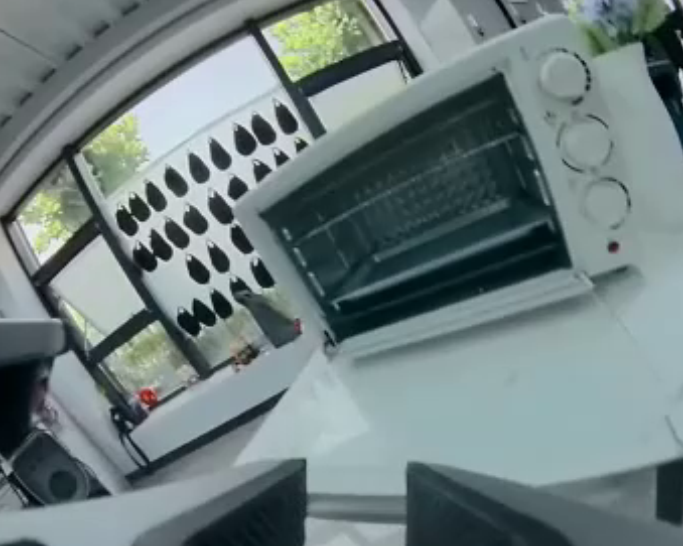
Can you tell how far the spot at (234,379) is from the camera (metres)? about 2.009 m
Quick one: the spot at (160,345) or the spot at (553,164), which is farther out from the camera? the spot at (160,345)
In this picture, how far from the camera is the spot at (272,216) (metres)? about 0.402 m
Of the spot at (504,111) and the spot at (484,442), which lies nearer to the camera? the spot at (484,442)
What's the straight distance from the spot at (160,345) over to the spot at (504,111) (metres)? about 2.658 m
